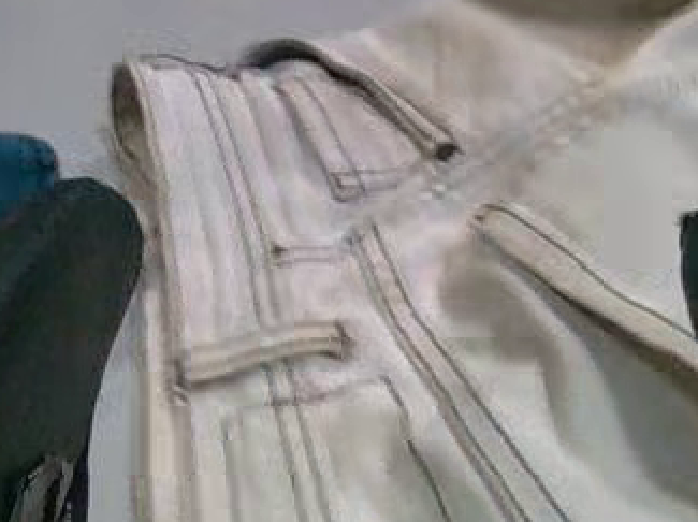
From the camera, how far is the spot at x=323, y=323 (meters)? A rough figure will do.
Estimated at 0.26 m.
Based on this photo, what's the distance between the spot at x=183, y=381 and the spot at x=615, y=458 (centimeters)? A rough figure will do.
12 cm or so.
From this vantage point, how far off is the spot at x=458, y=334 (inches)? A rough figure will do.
It's roughly 9 in from the lens.
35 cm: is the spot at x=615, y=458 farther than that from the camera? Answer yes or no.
No.
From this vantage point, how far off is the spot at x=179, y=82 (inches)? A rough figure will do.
It's about 14 in away.
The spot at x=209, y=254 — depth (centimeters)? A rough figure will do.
It's 30 cm away.
